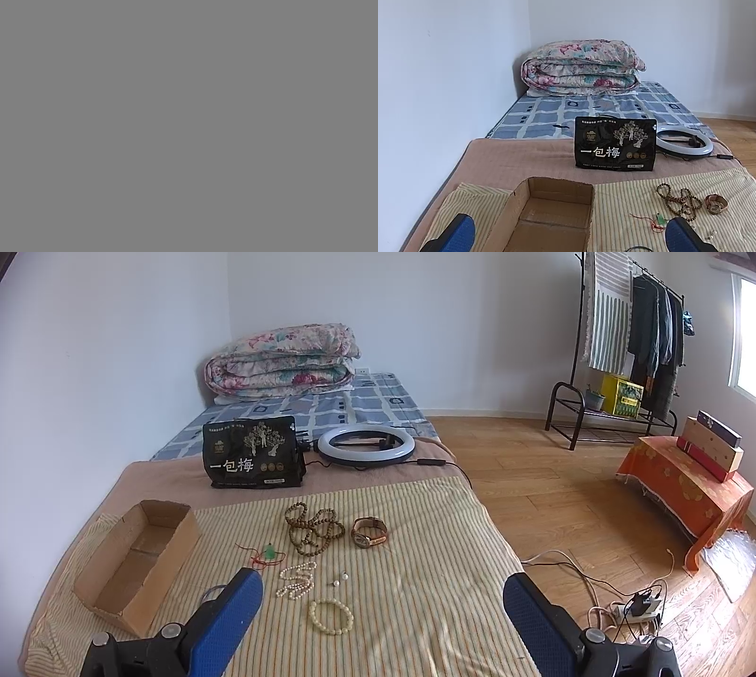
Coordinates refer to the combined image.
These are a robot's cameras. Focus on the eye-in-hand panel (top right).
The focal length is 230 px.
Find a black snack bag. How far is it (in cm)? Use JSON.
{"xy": [616, 148], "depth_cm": 64.0}
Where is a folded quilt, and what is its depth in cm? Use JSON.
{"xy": [582, 68], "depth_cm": 128.6}
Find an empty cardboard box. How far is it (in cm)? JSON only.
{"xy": [543, 234], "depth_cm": 45.4}
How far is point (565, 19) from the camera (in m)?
1.541
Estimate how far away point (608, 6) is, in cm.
146.7
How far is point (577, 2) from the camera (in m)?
1.464
